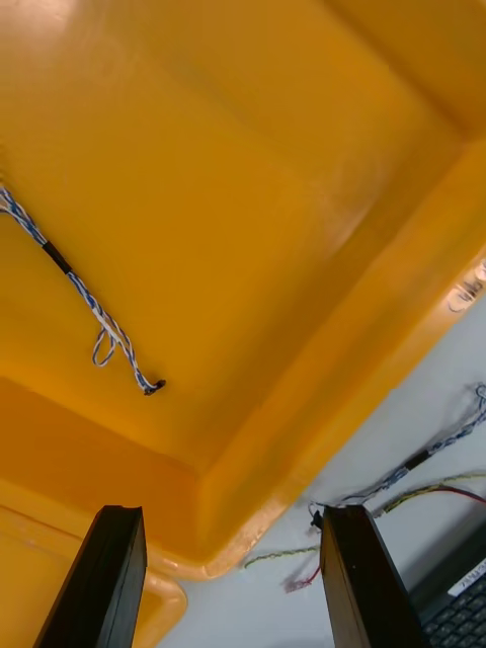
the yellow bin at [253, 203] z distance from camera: 21.8 cm
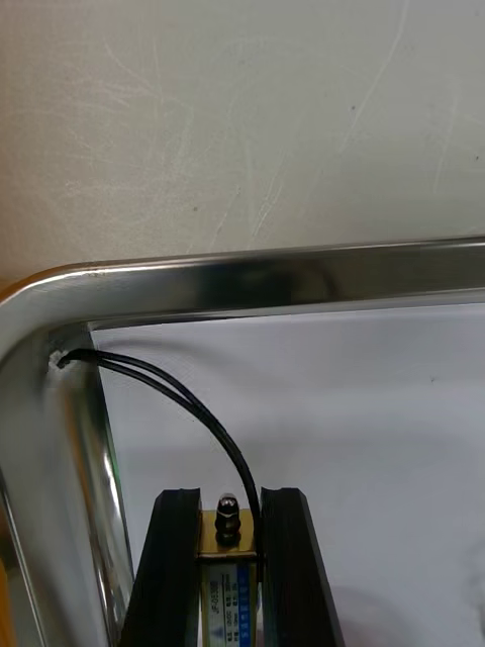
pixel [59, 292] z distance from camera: 8.5 cm
